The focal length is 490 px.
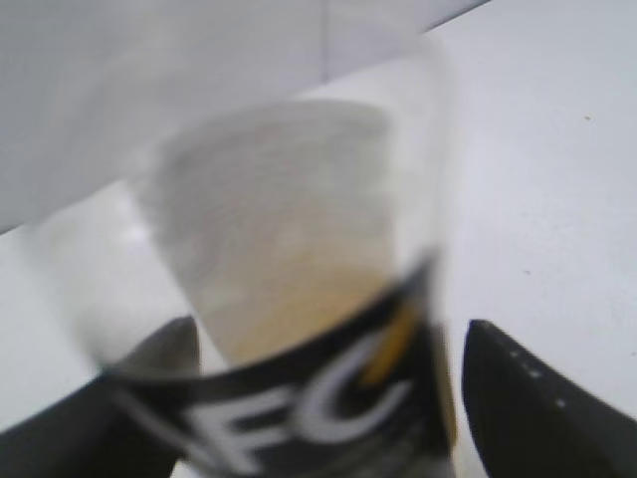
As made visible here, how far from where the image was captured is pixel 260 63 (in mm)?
335

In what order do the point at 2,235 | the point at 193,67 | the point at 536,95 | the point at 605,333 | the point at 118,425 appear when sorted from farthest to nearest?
the point at 536,95 → the point at 193,67 → the point at 2,235 → the point at 605,333 → the point at 118,425

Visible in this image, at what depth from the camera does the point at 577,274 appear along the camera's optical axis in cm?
23.2

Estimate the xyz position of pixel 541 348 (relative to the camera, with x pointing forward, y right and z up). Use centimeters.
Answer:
(20.1, 9.0, -5.0)

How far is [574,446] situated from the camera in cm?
7.0

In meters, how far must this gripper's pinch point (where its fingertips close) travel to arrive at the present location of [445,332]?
0.099

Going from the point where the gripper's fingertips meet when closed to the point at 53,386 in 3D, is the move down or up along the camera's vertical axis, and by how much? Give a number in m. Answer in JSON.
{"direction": "down", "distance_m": 0.024}

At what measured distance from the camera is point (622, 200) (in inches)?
10.75

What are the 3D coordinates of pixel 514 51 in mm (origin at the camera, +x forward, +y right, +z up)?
(415, 162, 147)

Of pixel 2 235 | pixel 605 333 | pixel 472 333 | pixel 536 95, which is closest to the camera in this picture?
pixel 472 333

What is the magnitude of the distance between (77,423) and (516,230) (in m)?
0.226

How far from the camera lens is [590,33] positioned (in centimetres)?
44.9

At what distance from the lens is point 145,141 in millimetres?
297

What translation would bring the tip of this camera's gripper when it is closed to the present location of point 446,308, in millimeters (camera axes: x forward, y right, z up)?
(94, 52, -4)

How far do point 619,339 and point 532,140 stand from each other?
5.87 inches

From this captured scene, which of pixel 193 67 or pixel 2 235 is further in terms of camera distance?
pixel 193 67

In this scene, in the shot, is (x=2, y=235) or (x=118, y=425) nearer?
(x=118, y=425)

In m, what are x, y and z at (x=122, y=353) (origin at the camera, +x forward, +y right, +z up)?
(0.196, -0.079, -0.051)

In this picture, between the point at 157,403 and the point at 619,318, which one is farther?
the point at 619,318

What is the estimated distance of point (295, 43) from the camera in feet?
1.161

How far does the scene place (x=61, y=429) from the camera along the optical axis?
7.2 cm

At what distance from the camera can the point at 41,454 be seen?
0.065 meters

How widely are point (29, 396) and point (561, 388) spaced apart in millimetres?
168

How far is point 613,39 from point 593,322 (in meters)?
0.342

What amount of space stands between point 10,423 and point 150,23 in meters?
0.221

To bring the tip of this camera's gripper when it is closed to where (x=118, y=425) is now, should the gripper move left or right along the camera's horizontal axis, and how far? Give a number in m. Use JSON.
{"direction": "left", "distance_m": 0.035}

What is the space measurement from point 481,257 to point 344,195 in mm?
78
